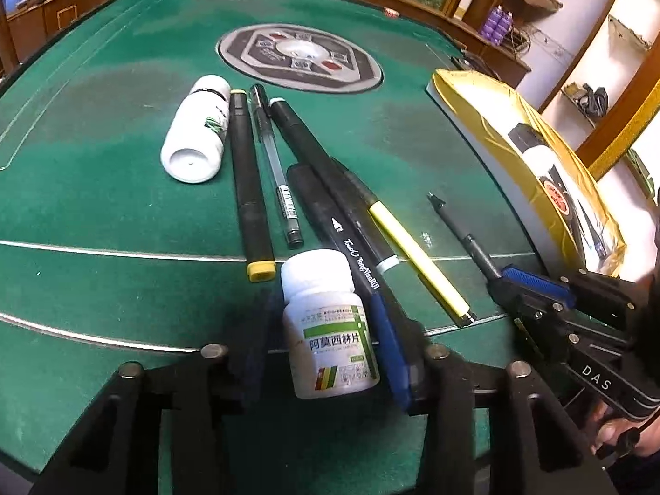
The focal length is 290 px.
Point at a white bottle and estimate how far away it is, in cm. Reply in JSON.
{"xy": [333, 360], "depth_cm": 9.6}
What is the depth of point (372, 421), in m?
0.109
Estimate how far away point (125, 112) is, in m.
0.176
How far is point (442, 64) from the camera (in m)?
0.422
